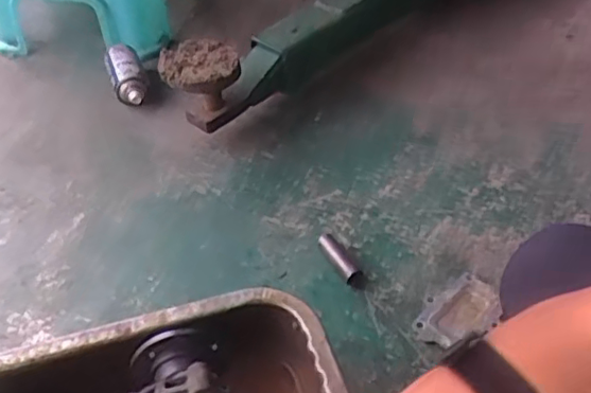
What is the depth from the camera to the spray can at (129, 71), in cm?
119.1
